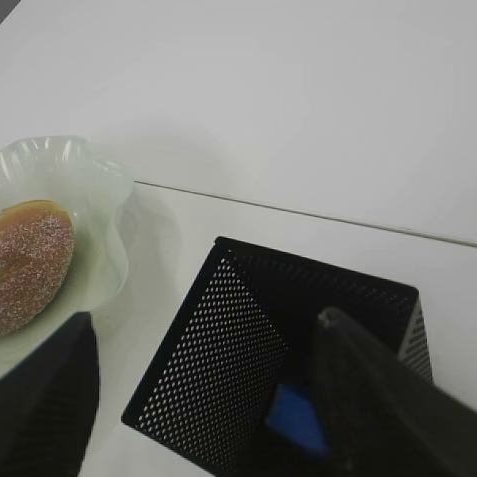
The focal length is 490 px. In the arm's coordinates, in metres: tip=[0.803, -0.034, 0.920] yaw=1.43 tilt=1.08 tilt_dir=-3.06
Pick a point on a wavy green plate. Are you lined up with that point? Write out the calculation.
Wavy green plate: at (100, 191)
Where the gripper would land if lowered vertically: (310, 430)
Gap right in the picture: about -0.122 m
Gap up in the picture: about 0.167 m
Picture right, in the arm's axes = (cos(yaw), sin(yaw)) = (cos(1.43), sin(1.43)) = (0.140, 0.990)
Picture up, in the arm's axes = (-sin(yaw), cos(yaw)) = (-0.990, 0.140)
Move = gap right * picture right + gap up * picture up = -0.122 * (0.140, 0.990) + 0.167 * (-0.990, 0.140) = (-0.182, -0.097) m
Target = tip + move = (0.803, -0.034) + (-0.182, -0.097) = (0.621, -0.131) m
Distance to move = sqrt((-0.182)^2 + (-0.097)^2) = 0.206 m
Lined up (within 0.02 m)? 0.206 >= 0.02, so no
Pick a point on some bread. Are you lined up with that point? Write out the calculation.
Bread: at (0, 271)
Where the gripper would land if lowered vertically: (310, 430)
Gap right in the picture: about -0.170 m
Gap up in the picture: about 0.101 m
Picture right, in the arm's axes = (cos(yaw), sin(yaw)) = (cos(1.43), sin(1.43)) = (0.140, 0.990)
Picture up, in the arm's axes = (-sin(yaw), cos(yaw)) = (-0.990, 0.140)
Move = gap right * picture right + gap up * picture up = -0.170 * (0.140, 0.990) + 0.101 * (-0.990, 0.140) = (-0.124, -0.154) m
Target = tip + move = (0.803, -0.034) + (-0.124, -0.154) = (0.679, -0.188) m
Distance to move = sqrt((-0.124)^2 + (-0.154)^2) = 0.198 m
Lined up (within 0.02 m)? 0.198 >= 0.02, so no
